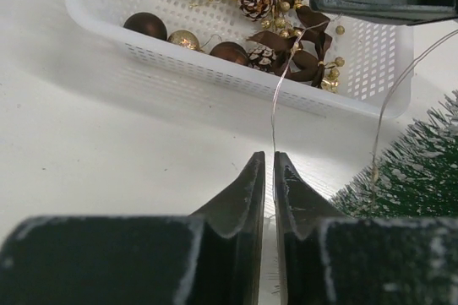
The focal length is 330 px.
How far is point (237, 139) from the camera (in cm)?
39.0
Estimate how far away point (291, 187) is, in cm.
10.0
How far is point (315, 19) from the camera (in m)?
0.47
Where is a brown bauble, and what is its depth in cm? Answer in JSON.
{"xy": [145, 24], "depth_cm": 35.7}
